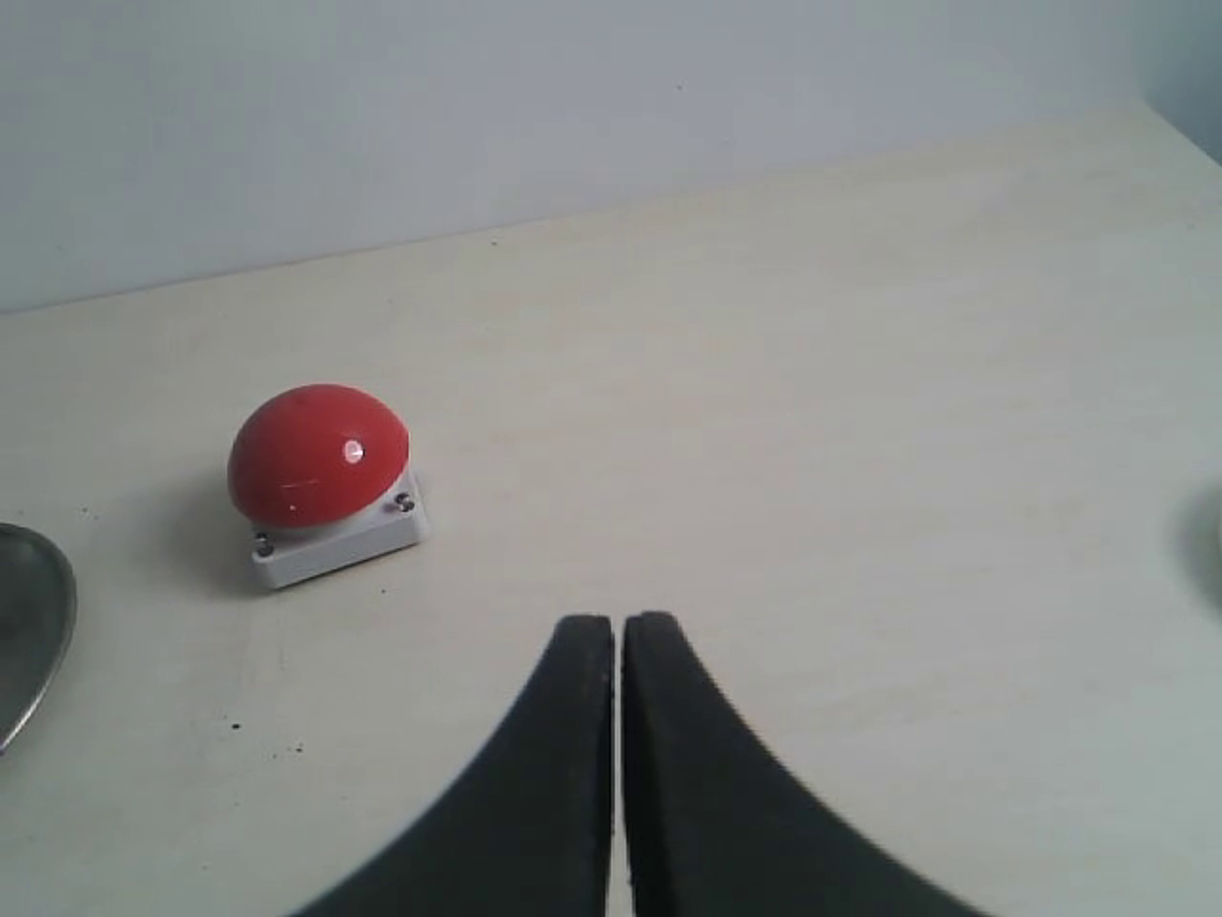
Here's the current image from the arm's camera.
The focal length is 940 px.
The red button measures 8.4 centimetres across.
